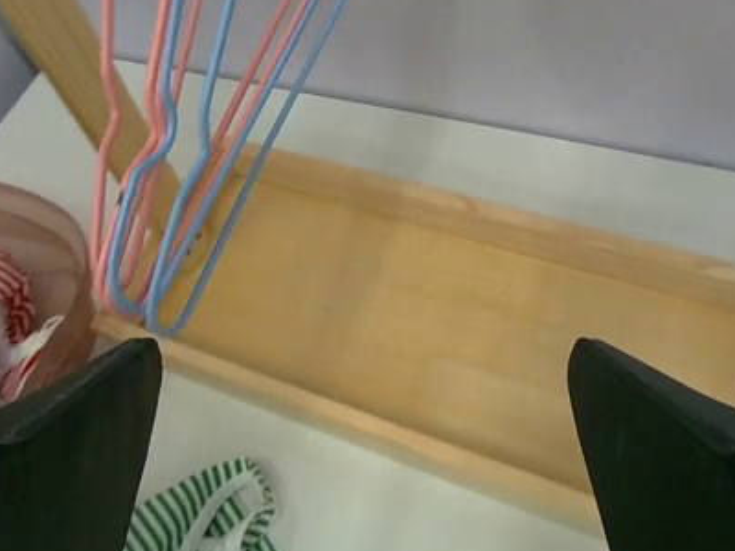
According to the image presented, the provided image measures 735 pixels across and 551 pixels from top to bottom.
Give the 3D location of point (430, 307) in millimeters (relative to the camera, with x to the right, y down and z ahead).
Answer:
(58, 29, 660)

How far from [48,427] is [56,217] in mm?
609

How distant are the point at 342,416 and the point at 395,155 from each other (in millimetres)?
315

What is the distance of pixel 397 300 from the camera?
668mm

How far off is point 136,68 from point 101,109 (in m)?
0.39

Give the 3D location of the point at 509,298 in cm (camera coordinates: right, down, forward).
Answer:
(12.9, 2.0, 65.2)

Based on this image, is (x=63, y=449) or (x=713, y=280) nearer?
(x=63, y=449)

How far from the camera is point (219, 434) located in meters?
0.63

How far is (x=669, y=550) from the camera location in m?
0.10

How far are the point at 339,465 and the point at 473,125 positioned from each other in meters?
0.39

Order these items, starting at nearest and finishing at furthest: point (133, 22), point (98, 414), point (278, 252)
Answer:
point (98, 414)
point (278, 252)
point (133, 22)

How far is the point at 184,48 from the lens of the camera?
0.84 metres

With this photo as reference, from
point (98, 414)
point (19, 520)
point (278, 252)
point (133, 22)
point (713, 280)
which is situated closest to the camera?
point (19, 520)

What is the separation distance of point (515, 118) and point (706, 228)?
217mm

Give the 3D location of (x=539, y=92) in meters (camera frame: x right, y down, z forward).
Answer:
(0.168, -0.180, 0.701)

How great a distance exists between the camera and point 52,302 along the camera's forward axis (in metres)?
0.70

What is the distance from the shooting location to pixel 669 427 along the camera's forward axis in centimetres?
10.2

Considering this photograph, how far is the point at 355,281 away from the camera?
68.6cm

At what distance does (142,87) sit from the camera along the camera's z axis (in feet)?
2.89

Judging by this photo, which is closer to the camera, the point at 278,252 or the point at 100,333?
the point at 100,333

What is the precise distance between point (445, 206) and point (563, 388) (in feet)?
0.63

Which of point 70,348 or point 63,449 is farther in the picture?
point 70,348

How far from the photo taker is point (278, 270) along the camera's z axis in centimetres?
70.6
